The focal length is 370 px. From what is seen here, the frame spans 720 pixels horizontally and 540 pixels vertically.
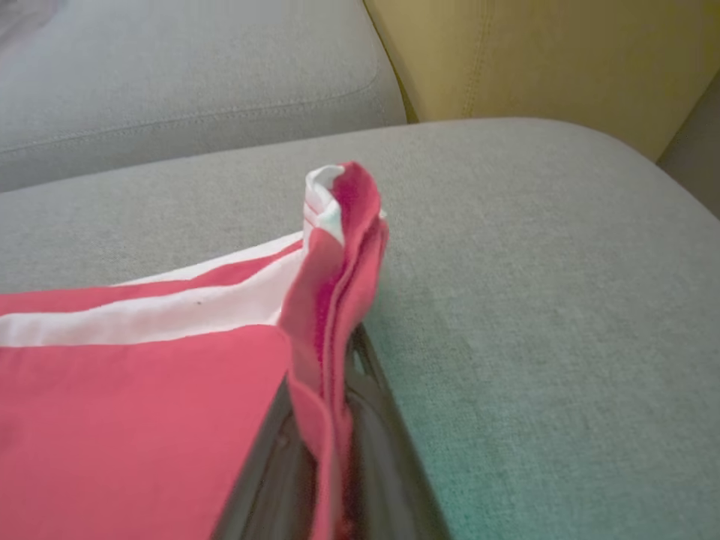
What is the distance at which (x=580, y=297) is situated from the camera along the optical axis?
0.19 m

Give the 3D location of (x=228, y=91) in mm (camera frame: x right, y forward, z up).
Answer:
(-145, 409, 195)

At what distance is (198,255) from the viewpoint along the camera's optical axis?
207 millimetres

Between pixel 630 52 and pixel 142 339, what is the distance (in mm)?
459

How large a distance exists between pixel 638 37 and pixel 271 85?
1.145 feet

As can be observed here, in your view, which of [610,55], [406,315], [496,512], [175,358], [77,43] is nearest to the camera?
[496,512]

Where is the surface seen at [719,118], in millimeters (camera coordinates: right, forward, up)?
(399, 435, 168)

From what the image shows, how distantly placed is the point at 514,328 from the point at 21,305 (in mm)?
248

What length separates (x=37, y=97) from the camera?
1.366 ft

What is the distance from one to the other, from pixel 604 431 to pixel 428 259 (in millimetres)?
108

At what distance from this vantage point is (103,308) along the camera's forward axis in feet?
0.54

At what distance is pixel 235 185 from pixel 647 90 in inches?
16.13

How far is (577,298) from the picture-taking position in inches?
7.42

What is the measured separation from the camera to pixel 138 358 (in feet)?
0.52

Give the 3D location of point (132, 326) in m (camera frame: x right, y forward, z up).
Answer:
(-0.107, 0.164, -0.026)

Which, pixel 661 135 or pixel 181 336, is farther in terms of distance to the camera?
pixel 661 135

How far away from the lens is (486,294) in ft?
0.62

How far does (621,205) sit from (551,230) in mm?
57

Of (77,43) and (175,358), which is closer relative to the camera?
(175,358)

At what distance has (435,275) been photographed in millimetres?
196

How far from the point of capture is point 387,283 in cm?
18.5

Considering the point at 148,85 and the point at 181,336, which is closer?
the point at 181,336

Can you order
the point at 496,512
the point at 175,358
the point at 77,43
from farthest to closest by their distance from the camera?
the point at 77,43
the point at 175,358
the point at 496,512
